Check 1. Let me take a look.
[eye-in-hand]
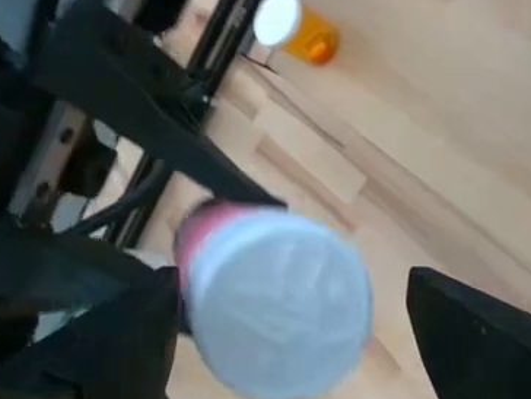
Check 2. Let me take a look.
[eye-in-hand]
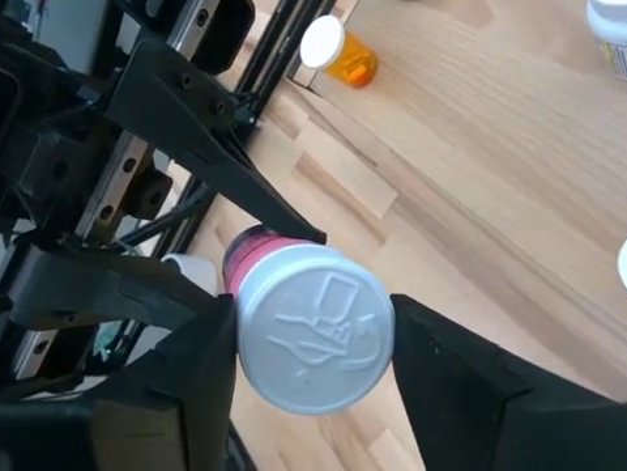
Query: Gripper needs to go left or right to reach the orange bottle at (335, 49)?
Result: right
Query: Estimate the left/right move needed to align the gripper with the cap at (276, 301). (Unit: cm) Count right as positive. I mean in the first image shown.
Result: -0.6
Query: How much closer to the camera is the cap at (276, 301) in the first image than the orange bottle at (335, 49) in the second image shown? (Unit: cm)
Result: 26.6
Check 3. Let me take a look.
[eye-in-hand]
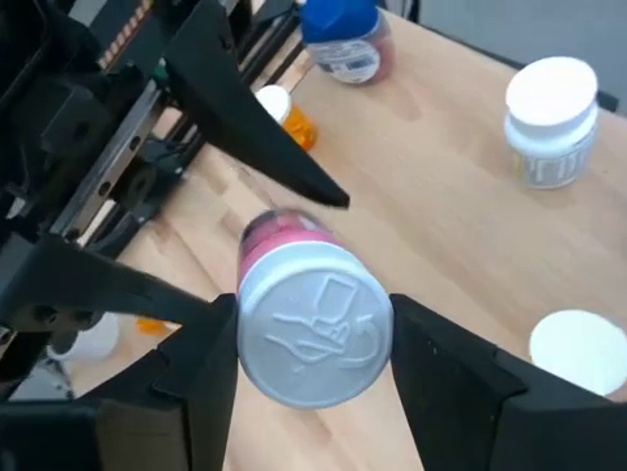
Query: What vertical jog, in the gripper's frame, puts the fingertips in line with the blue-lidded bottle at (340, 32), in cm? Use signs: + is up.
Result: 9.2
